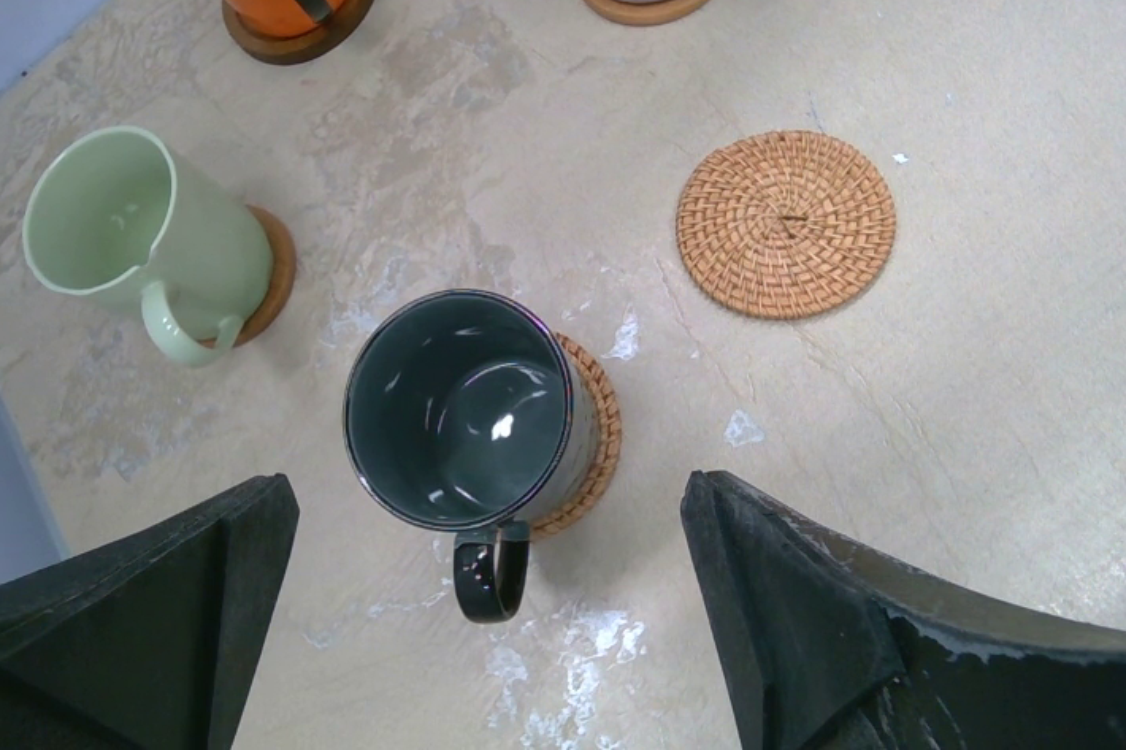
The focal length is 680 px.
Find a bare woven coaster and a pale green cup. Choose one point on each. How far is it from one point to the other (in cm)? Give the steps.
Bare woven coaster: pixel (785, 211), depth: about 32.5 cm
Pale green cup: pixel (159, 273), depth: about 31.2 cm
Gap in the image plane: about 29.5 cm
Depth gap = 32.5 - 31.2 = 1.3 cm
Distance = sqrt(gap in the image plane^2 + depth gap^2) = sqrt(29.5^2 + 1.3^2) = 29.5 cm
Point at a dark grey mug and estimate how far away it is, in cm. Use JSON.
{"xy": [468, 400], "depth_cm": 33.4}
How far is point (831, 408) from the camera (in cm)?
30.5
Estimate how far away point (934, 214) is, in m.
0.312
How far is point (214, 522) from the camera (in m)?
0.112
